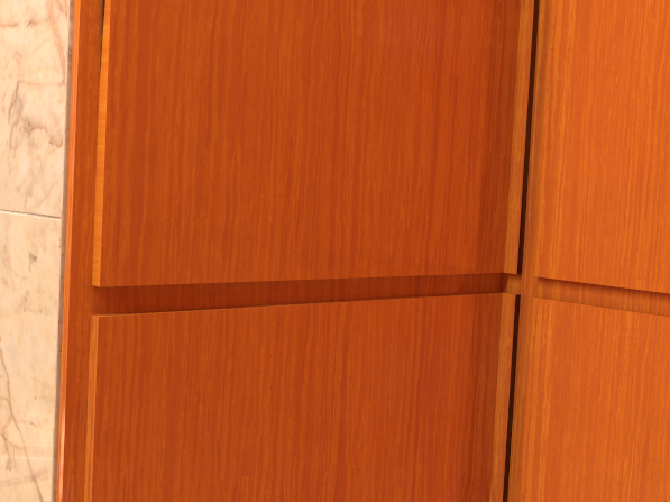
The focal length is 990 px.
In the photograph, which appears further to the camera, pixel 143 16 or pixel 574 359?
pixel 574 359

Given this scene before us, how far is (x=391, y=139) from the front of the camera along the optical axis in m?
2.10

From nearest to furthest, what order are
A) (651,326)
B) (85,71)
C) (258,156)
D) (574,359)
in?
(85,71)
(258,156)
(651,326)
(574,359)

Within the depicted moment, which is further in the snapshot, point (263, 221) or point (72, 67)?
point (263, 221)

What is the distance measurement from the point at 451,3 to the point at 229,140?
2.21 feet

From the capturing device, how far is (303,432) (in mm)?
2007

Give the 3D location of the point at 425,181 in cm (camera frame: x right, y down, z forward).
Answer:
(20, -15, 218)

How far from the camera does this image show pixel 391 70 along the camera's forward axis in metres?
2.08

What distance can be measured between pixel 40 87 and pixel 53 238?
260 mm

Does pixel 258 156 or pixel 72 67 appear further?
pixel 258 156

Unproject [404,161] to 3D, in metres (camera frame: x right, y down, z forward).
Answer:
(0.15, -0.19, 2.13)

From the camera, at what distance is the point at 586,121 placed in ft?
7.27

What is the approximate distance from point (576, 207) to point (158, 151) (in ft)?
3.26

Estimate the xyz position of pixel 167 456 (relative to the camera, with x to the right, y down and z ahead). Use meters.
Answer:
(-0.30, 0.36, 1.80)

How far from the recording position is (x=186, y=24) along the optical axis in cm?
175

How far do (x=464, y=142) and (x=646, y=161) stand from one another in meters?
0.41

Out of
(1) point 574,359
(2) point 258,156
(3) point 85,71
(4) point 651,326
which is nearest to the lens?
(3) point 85,71

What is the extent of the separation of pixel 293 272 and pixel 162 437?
40 cm

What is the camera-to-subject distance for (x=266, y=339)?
1924mm

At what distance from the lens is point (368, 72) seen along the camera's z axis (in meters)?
2.04

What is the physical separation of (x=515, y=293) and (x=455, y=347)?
224 mm

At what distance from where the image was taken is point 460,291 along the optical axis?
2.33m

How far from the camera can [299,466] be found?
2.01 meters
